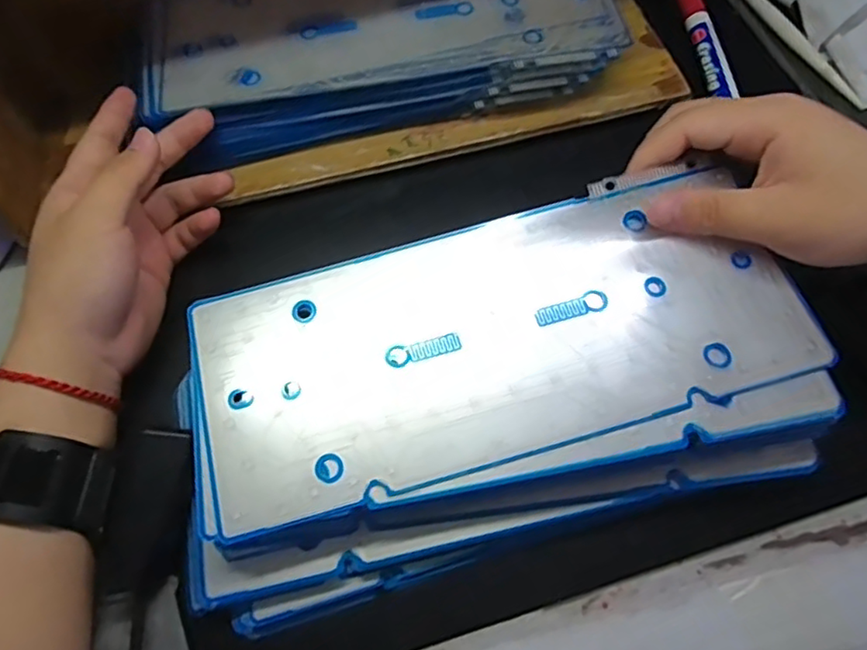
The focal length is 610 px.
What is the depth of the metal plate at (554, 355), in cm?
28.4
